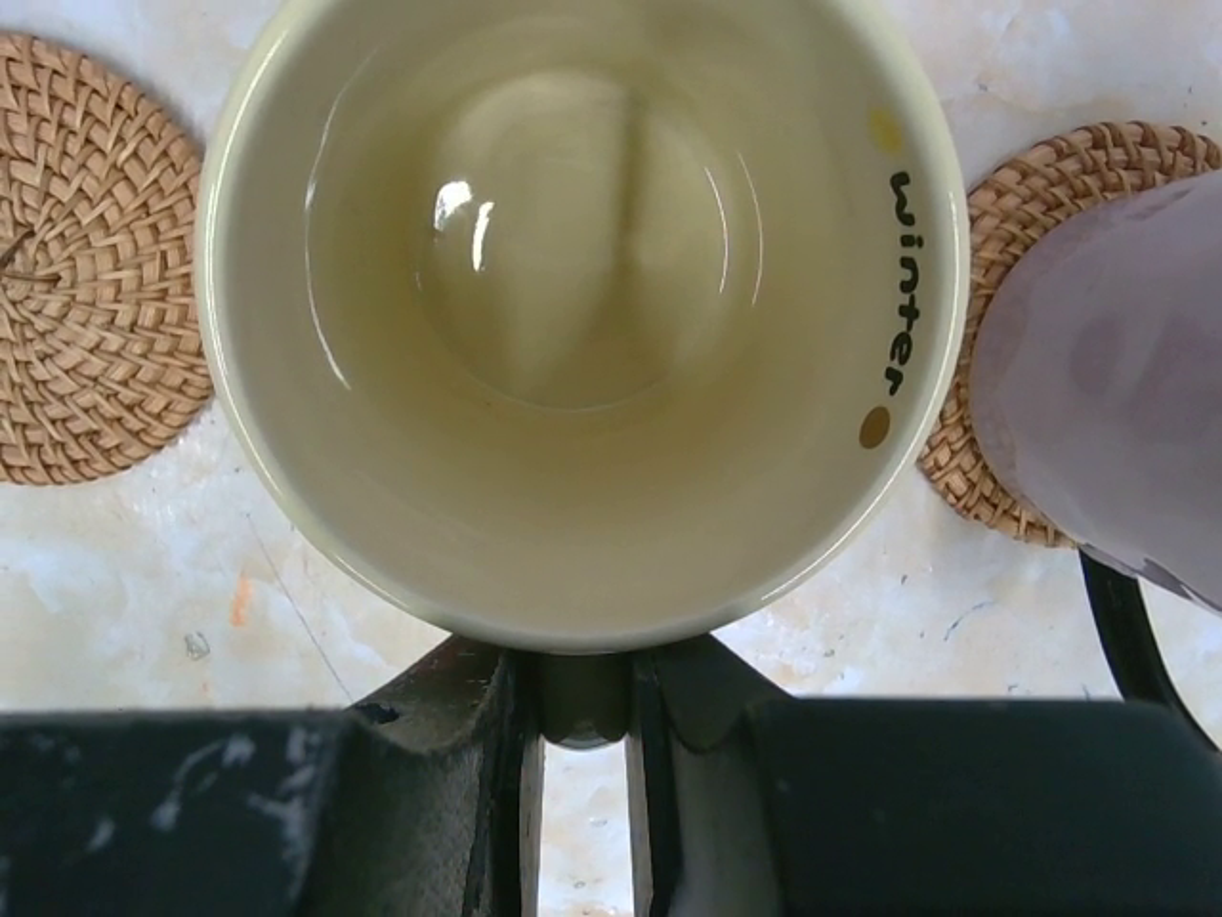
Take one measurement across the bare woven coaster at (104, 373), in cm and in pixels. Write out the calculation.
Actual size: about 9.0 cm
Edges: (105, 69), (105, 474)
Size in the image = 474 - 69 = 405 px
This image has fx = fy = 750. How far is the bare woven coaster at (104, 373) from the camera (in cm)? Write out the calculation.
Distance from the camera = focal length * actual size / size in the image = 750 * 9.0 / 405 = 16.7 cm
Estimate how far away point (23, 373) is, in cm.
17.0
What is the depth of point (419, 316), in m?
0.137
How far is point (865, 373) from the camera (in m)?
0.098
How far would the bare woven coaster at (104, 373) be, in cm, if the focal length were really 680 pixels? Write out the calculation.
Distance from the camera = focal length * actual size / size in the image = 680 * 9.0 / 405 = 15.1 cm
